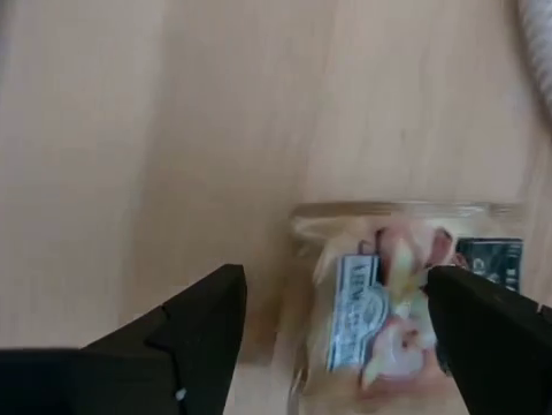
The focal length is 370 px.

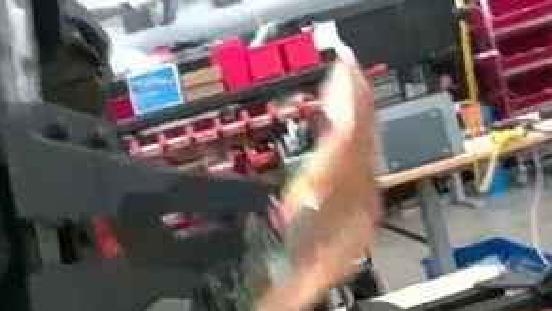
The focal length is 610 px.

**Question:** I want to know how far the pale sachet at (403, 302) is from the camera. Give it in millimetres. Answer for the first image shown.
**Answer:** Around 112 millimeters

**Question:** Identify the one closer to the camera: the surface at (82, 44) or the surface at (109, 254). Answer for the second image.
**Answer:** The surface at (109, 254)

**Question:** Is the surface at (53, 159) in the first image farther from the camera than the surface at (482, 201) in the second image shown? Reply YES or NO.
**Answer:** NO

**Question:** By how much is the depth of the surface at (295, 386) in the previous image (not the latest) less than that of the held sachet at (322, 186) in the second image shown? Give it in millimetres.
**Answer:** 32 millimeters

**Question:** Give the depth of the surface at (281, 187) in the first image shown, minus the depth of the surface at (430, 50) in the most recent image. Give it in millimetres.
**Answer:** -3611 millimeters

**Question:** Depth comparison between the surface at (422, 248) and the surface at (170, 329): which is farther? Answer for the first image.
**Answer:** The surface at (422, 248)

